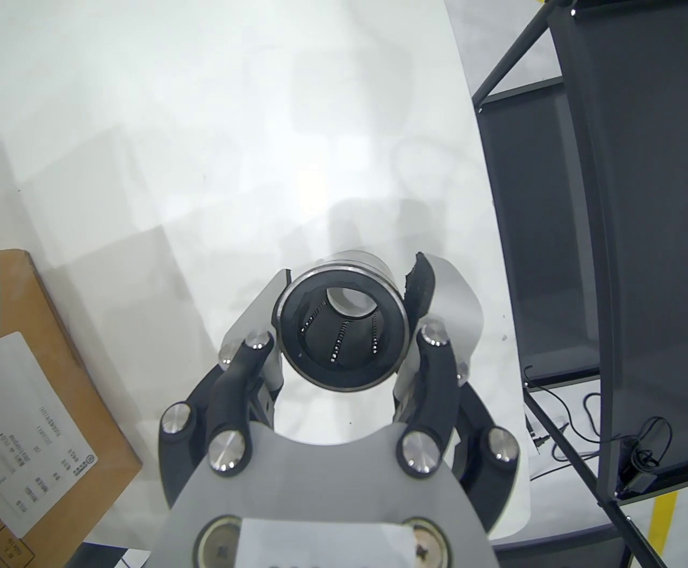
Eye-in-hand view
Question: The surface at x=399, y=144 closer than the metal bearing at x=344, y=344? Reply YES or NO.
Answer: NO

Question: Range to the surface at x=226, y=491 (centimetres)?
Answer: Close to 5cm.

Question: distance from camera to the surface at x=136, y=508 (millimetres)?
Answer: Around 270mm.

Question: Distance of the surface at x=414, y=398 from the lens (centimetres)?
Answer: Around 8cm.

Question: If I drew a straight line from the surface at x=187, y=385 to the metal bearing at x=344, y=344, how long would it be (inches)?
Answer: approx 7in

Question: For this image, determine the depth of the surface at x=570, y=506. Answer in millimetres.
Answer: Around 817mm.

